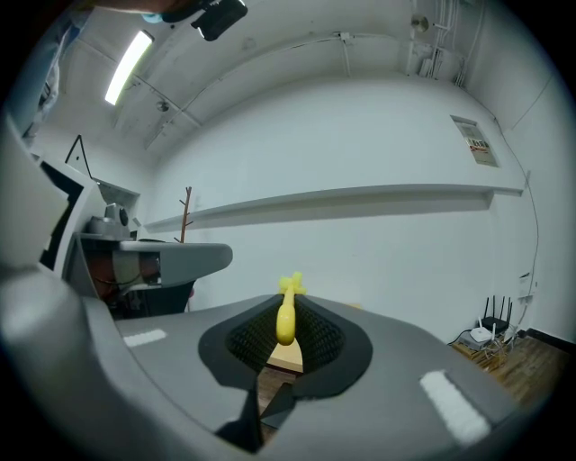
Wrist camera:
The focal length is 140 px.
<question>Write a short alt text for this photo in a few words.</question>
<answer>Gripper holding an object in a white-walled room</answer>
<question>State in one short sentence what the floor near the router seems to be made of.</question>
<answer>The floor seems to be made of wood or wood-look planks.</answer>
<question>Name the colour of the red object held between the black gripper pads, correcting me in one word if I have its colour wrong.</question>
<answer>Yellow</answer>
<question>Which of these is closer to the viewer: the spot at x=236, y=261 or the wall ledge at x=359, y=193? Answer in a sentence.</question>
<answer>Of the wall ledge at x=359, y=193 and the spot at x=236, y=261, the one nearer the lens is the wall ledge at x=359, y=193.</answer>
